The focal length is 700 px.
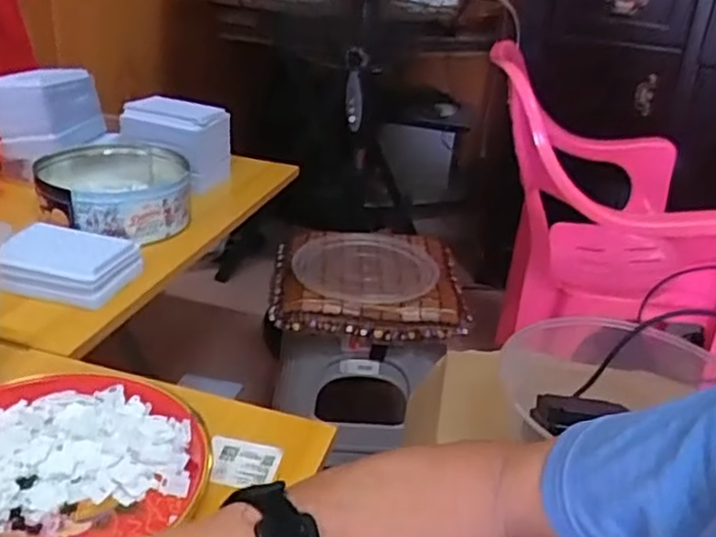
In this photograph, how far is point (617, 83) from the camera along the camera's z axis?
152.9 cm

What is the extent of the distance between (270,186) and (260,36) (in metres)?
0.909

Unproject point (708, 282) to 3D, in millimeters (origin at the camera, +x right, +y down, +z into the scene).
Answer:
(568, 23, 1136)

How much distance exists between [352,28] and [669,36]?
0.679 meters

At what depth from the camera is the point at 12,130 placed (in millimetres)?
928

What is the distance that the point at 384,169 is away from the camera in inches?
84.58

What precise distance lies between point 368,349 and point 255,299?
702 millimetres

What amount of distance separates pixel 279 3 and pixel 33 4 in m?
0.567

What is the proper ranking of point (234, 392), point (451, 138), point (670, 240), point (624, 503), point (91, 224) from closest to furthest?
point (624, 503) → point (91, 224) → point (670, 240) → point (234, 392) → point (451, 138)

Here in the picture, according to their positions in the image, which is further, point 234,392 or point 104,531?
point 234,392

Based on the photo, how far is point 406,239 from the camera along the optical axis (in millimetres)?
1208

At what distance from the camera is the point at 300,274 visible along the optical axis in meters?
1.107

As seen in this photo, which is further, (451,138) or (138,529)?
(451,138)

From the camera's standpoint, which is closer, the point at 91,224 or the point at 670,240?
the point at 91,224

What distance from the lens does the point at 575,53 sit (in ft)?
4.867

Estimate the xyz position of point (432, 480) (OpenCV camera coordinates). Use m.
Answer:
(0.043, 0.123, 0.405)

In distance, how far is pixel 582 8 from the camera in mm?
1538

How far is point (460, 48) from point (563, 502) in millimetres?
1833

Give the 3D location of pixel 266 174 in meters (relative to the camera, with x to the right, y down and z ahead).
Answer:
(-0.151, -0.154, 1.155)

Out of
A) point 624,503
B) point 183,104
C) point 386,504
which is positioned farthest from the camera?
point 183,104

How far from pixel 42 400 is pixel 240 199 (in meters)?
0.635

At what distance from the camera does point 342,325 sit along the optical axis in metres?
1.036

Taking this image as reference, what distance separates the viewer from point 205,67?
6.227 feet
